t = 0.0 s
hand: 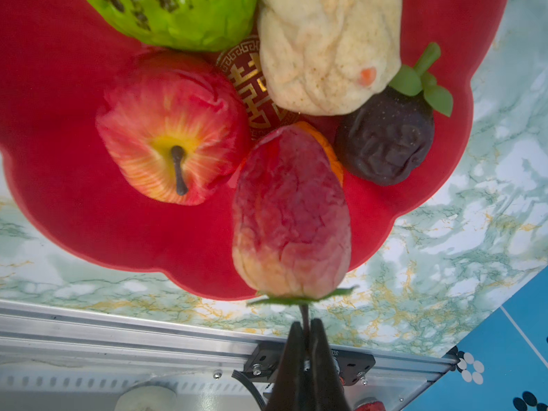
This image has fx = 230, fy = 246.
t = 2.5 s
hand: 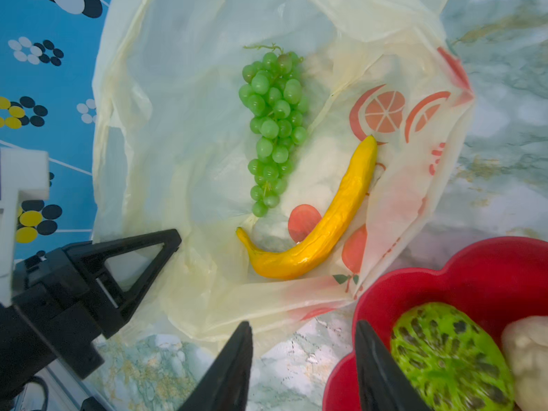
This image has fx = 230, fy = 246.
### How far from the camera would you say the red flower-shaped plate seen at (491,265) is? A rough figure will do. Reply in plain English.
In camera coordinates, the red flower-shaped plate seen at (491,265) has a depth of 15cm.

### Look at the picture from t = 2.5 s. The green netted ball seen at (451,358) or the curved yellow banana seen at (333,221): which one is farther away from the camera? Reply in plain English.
Of the green netted ball seen at (451,358) and the curved yellow banana seen at (333,221), the more distant from the viewpoint is the curved yellow banana.

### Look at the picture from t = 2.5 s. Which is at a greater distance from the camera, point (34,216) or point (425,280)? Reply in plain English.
Of point (34,216) and point (425,280), the one with the larger depth is point (34,216).

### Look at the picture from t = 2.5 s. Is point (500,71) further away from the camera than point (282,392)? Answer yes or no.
no

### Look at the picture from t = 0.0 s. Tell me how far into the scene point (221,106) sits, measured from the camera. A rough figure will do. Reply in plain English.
The distance between the lens and point (221,106) is 10cm.

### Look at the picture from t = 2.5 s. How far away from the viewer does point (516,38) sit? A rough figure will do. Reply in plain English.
Looking through the camera, point (516,38) is about 18cm away.

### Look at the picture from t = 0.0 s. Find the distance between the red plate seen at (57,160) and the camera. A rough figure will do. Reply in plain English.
The distance between the camera and the red plate seen at (57,160) comes out to 13cm.

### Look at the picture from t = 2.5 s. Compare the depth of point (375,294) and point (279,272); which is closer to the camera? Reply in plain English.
When point (375,294) and point (279,272) are compared by distance to the camera, the closer is point (375,294).

